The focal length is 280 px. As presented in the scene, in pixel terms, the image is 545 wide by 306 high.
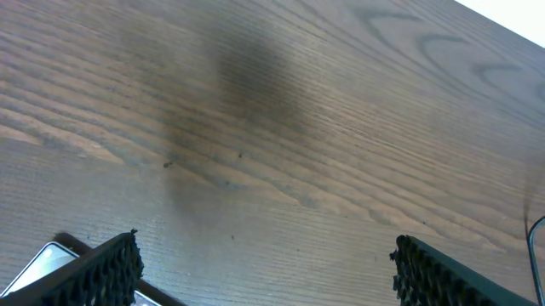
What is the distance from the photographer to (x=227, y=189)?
25.0cm

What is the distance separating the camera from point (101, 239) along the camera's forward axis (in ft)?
0.695

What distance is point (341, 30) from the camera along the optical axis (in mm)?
331

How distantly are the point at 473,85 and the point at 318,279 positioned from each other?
0.347 m

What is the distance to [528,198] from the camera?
14.90 inches

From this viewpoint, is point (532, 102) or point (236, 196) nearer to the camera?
point (236, 196)

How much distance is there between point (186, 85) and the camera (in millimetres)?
257

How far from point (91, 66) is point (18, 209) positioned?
12.4 centimetres

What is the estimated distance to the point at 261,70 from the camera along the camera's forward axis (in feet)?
0.938

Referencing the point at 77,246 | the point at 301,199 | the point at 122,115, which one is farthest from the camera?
the point at 301,199

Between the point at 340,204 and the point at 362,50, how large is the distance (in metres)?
0.189

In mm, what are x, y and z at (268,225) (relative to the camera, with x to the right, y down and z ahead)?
(-6, 67, 256)

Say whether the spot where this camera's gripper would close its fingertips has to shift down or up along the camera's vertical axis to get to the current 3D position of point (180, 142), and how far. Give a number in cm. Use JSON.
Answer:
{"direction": "up", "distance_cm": 4.4}

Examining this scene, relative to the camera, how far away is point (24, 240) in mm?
197

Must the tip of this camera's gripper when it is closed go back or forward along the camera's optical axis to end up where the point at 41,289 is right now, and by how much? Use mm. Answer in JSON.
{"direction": "back", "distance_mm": 35}

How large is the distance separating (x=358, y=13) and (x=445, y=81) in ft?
0.495

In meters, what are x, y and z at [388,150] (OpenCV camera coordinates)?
(0.131, -0.004, 0.317)

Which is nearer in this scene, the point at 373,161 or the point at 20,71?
the point at 20,71

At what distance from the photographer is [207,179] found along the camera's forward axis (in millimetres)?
246

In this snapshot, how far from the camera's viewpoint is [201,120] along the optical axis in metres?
0.255

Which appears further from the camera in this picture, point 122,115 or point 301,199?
point 301,199

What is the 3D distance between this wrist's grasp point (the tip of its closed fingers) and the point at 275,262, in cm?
16.9

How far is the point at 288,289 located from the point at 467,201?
252 mm

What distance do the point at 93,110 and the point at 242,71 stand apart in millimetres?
137

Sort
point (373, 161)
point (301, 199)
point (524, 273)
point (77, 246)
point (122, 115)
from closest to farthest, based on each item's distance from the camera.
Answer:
point (77, 246), point (122, 115), point (301, 199), point (373, 161), point (524, 273)

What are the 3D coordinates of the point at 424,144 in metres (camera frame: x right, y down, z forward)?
(0.183, -0.012, 0.337)

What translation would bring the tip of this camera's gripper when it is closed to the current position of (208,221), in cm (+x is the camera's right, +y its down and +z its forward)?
(-5.7, 2.5, 14.4)
